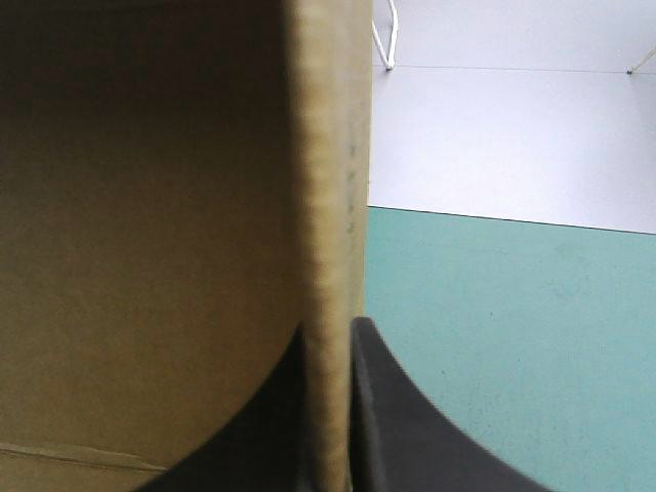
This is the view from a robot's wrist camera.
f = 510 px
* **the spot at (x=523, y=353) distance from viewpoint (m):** 0.520
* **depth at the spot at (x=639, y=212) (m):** 0.637
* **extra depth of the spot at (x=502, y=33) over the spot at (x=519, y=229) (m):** 0.296
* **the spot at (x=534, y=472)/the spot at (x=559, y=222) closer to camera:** spot at (x=534, y=472)
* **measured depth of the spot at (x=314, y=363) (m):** 0.096
